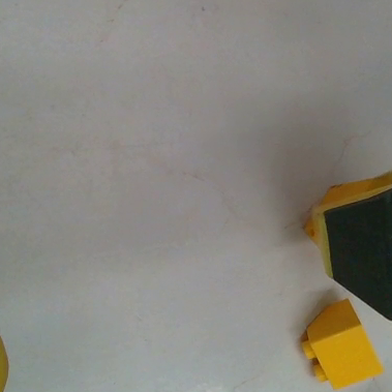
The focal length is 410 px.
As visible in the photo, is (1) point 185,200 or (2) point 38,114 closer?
(2) point 38,114

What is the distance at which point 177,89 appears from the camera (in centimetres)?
20.9

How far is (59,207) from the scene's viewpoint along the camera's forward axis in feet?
0.563

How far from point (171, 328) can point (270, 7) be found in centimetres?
19.8

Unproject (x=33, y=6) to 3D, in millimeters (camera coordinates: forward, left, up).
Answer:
(178, 71, 83)

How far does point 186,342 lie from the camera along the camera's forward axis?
192 mm

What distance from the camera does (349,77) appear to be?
282 mm

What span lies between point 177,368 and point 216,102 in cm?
13.6

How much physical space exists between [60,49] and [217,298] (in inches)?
5.46

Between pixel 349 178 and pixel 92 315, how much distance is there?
18.3 cm

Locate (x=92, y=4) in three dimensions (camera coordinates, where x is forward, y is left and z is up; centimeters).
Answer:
(19.2, 4.9, 9.0)

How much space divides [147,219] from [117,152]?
1.34 inches

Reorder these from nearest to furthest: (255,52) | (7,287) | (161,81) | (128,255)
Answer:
(7,287)
(128,255)
(161,81)
(255,52)

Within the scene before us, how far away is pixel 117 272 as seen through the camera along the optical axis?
180 millimetres

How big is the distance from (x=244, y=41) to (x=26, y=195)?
15.1 centimetres

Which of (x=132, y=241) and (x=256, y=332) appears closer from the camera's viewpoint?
(x=132, y=241)

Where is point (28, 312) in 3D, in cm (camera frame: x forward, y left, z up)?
(16.0, 6.6, -4.6)

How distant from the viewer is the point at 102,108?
18.7 centimetres

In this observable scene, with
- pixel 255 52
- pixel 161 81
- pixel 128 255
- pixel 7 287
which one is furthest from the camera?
pixel 255 52

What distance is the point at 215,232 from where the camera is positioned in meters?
0.209

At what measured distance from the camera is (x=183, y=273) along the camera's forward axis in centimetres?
19.6

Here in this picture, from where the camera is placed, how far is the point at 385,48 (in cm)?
31.0
